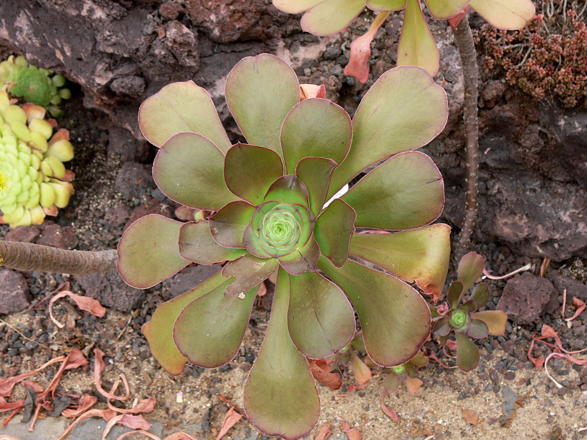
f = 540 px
Prompt: Exceeds 2 centimeters in width: the young rosette at (467,313)?
1. No
2. Yes
Response: 2.

Prompt: How long is the young rosette at (467,313) please?
1. 9 centimeters
2. 4 centimeters
3. 2 centimeters
Response: 1.

Prompt: Quick check: width of the fleshy leaf at (393,120)?
1. 11 centimeters
2. 7 centimeters
3. 5 centimeters
Response: 3.

Prompt: The rosette center bud at (280,228) or the brown dead leaf at (80,304): which one is farther away from the camera?
1. the rosette center bud
2. the brown dead leaf
Response: 2.

Prompt: How far off is the brown branch at (470,129) from whoever took this picture?
1. 187 centimeters
2. 40 centimeters
3. 87 centimeters
4. 19 centimeters
Response: 2.

Prompt: Can I get the width of the dark brown rock at (111,291)?
1. 3 centimeters
2. 6 centimeters
3. 2 centimeters
Response: 1.

Prompt: So how long's the brown branch at (470,129)?
1. 18 centimeters
2. 34 centimeters
Response: 1.

Prompt: What is the true length of the dark brown rock at (111,291), not its size in pixels?
1. 4 centimeters
2. 7 centimeters
Response: 2.

